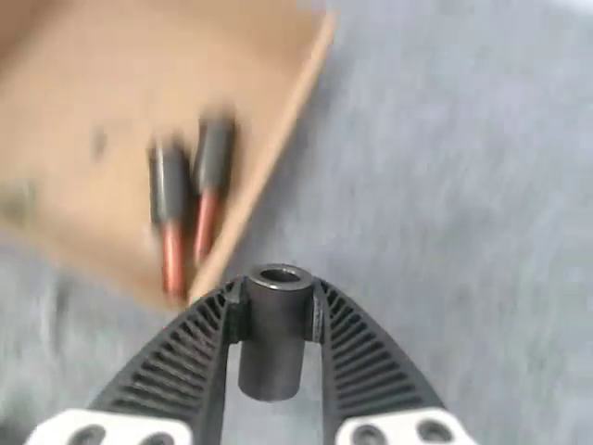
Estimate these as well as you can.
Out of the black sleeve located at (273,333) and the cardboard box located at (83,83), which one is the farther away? the cardboard box
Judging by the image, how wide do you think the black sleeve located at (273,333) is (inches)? 0.7 inches
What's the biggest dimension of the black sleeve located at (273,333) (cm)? 3.8 centimeters
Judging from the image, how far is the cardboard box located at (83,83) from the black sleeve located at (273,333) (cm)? 20.1 centimeters
